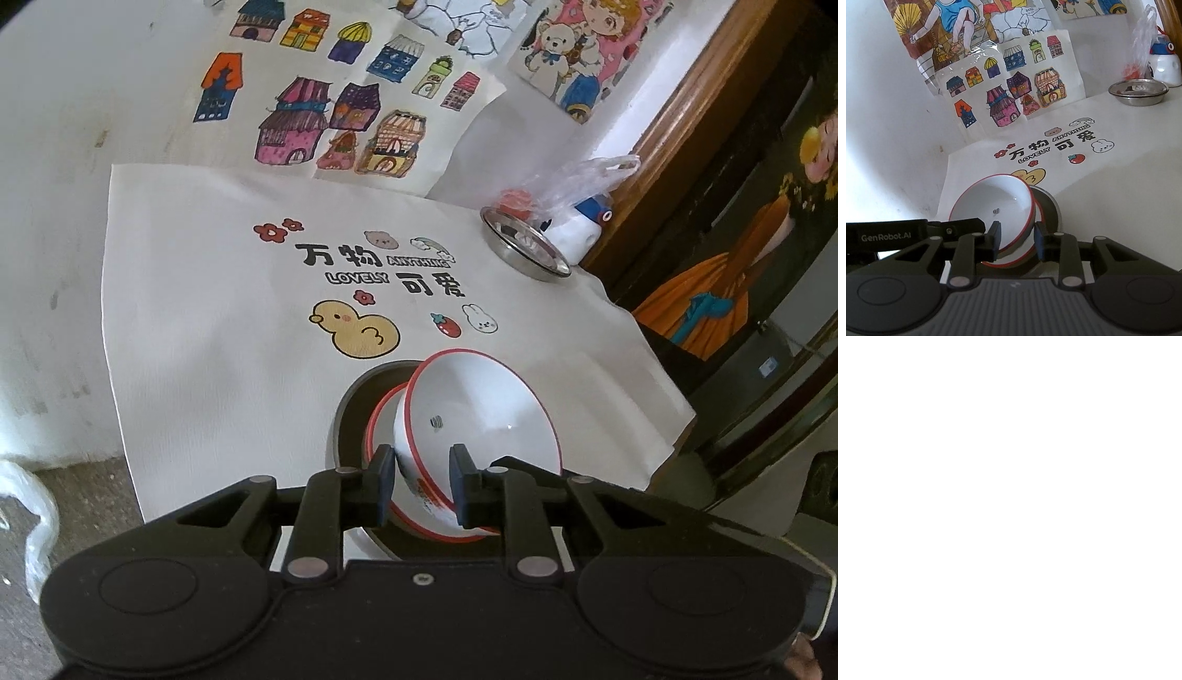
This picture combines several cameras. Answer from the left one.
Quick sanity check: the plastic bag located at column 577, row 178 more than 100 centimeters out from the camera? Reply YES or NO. NO
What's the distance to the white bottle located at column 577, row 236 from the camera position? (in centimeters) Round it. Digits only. 65
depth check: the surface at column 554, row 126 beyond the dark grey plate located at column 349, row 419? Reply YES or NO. YES
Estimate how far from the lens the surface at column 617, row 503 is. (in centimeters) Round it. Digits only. 8
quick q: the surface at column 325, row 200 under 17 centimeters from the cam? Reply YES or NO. NO
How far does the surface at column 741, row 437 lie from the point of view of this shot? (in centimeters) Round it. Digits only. 185
